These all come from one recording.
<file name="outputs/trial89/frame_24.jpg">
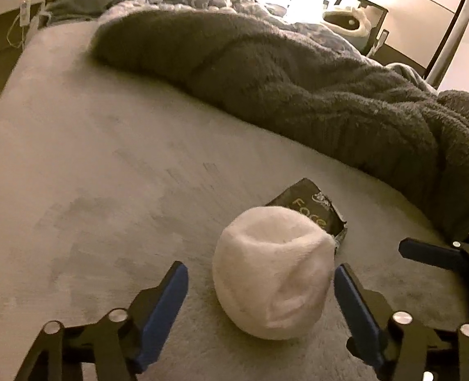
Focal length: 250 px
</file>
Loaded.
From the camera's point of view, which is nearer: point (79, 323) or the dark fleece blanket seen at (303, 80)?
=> Point (79, 323).
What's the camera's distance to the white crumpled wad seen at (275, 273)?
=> 0.102 meters.
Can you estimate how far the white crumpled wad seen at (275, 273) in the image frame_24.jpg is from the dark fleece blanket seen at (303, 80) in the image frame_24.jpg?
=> 0.291 meters.
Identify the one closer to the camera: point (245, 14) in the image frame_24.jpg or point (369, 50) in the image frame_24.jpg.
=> Point (245, 14) in the image frame_24.jpg.
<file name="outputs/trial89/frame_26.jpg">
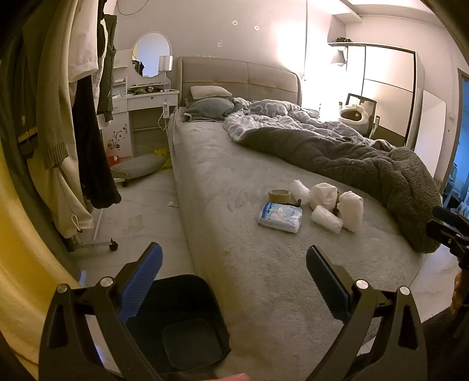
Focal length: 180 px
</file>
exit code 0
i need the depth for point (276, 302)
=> 0.196 meters.
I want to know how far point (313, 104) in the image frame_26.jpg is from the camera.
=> 2.126 meters.
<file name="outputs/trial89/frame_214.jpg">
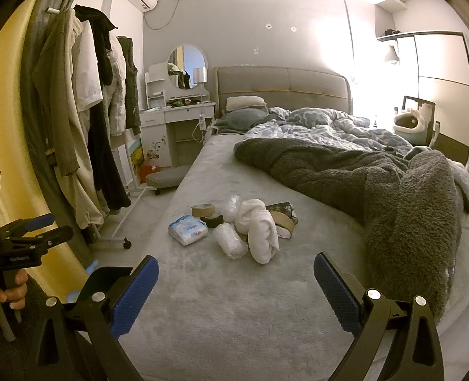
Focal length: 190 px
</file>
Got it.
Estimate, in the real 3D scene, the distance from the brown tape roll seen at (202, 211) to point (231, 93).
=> 1.650 meters.
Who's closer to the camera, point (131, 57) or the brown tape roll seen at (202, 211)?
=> The brown tape roll seen at (202, 211).
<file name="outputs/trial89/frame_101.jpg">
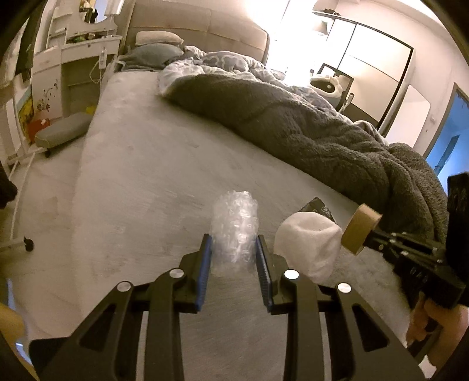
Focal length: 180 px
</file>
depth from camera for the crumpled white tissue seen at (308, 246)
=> 0.138 meters.
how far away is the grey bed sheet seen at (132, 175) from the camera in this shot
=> 0.196 meters.
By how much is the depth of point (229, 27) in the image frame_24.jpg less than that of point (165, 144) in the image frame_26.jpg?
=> 1.444 meters.
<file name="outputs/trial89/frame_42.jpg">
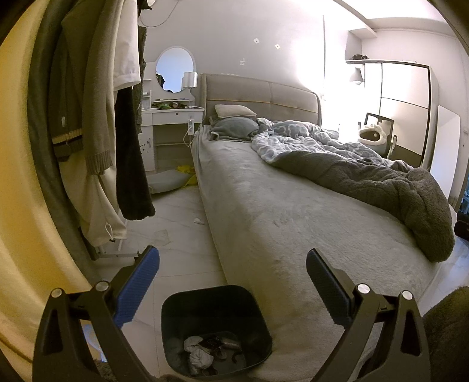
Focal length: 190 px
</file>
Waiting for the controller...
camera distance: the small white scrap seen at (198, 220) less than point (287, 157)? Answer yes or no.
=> No.
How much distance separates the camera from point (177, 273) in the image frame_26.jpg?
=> 0.655 meters.
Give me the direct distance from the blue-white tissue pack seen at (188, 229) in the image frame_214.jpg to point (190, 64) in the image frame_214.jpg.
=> 2.001 meters.
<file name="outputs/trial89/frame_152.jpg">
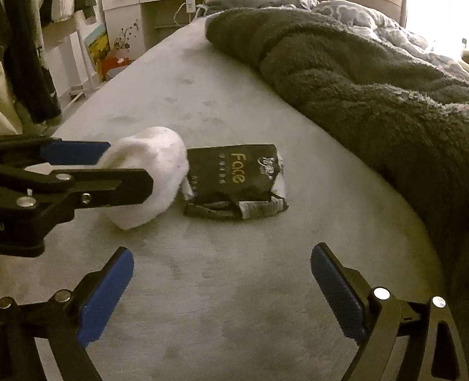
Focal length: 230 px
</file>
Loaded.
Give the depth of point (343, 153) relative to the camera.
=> 0.202 meters.
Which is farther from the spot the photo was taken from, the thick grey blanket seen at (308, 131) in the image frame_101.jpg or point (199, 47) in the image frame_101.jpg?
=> Point (199, 47) in the image frame_101.jpg.
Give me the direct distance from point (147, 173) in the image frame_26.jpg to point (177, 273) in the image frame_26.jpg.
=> 0.934 meters.
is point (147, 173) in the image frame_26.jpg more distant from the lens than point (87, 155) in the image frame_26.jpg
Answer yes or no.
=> Yes.
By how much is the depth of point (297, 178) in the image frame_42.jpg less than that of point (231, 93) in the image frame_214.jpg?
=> 1.032 meters.
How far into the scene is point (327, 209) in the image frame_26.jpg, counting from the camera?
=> 0.328 meters.
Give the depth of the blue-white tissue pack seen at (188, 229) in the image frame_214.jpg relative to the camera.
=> 0.335 meters.
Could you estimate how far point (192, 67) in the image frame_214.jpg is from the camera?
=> 1.718 meters.
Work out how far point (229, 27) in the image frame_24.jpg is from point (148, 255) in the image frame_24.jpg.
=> 0.264 meters.
